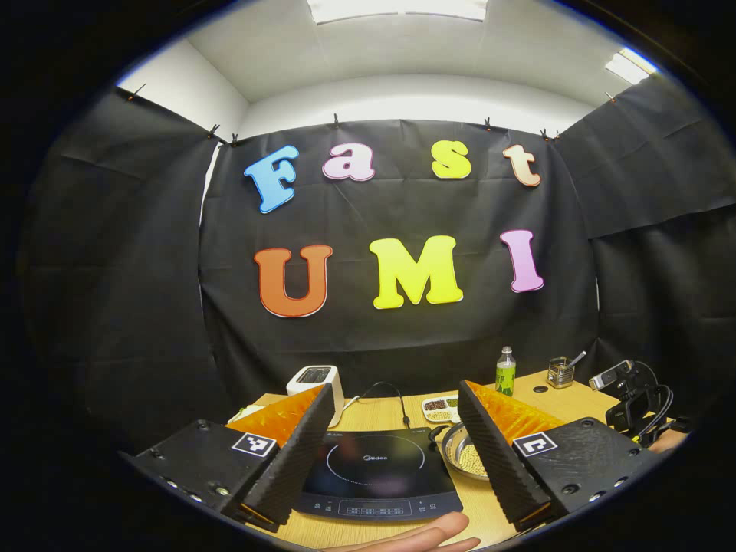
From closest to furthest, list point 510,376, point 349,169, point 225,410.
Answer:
point 510,376 → point 225,410 → point 349,169

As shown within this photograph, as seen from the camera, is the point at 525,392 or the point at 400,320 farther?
the point at 400,320

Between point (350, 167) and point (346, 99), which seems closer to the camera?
point (350, 167)

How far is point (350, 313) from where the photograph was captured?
90.4 cm

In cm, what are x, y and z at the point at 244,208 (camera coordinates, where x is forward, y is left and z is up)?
(97.2, 56.9, 34.4)

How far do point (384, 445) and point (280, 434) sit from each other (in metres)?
0.480

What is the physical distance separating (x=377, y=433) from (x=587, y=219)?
4.283ft

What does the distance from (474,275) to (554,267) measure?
389 mm

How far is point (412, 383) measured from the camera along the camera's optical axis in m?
0.848

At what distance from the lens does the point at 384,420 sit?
58.7cm

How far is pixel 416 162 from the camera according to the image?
3.263 feet

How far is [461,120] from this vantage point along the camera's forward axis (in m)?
1.064

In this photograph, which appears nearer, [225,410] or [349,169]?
[225,410]

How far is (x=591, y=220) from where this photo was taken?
0.764 meters

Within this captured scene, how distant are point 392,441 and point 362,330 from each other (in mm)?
502

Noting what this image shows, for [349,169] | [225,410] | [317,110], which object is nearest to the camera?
[225,410]

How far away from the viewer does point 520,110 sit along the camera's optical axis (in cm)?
108.1

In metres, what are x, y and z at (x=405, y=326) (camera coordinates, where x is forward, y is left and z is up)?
(0.887, -0.136, -0.217)

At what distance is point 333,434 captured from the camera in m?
0.475

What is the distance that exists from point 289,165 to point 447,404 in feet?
4.126

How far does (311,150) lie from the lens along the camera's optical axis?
102.1 centimetres

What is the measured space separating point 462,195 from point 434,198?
13.7 cm

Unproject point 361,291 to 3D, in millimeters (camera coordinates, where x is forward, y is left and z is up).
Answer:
(919, 25, -67)
